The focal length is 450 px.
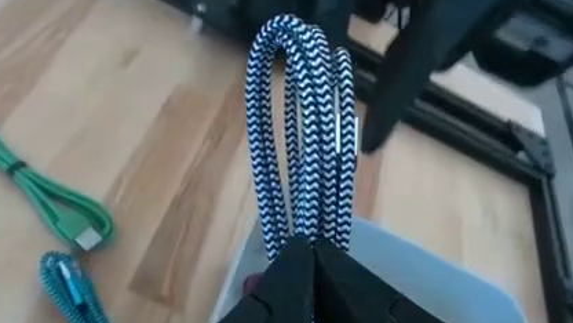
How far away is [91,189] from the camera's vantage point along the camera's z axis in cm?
30.5

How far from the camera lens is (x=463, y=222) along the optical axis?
433 millimetres

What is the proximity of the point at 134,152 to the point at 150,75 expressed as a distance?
83mm

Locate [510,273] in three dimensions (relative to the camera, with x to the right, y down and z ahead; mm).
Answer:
(207, 104, 417)

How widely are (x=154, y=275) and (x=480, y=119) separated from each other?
15.78 inches

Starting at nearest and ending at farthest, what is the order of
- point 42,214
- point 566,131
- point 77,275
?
point 77,275 → point 42,214 → point 566,131

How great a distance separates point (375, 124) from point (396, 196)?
0.289 m

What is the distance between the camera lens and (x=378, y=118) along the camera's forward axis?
0.460ft

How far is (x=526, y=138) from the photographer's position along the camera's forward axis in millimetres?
531

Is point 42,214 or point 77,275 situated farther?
point 42,214

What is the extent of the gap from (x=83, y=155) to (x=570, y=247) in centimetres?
45.8

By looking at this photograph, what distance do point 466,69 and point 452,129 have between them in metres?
0.135

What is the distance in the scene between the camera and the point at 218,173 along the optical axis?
355 millimetres

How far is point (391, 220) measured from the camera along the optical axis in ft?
1.304

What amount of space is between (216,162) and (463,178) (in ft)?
0.865

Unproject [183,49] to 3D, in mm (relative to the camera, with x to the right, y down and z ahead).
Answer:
(-96, -104, 419)

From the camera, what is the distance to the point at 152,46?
15.94 inches

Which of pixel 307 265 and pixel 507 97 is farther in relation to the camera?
pixel 507 97

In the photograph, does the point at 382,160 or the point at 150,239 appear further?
the point at 382,160

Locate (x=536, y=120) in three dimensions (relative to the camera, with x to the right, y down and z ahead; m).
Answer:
(0.316, -0.051, 0.578)

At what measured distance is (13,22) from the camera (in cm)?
35.9

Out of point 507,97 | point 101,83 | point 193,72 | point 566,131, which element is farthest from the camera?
point 566,131

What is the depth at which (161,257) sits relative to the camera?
0.297m
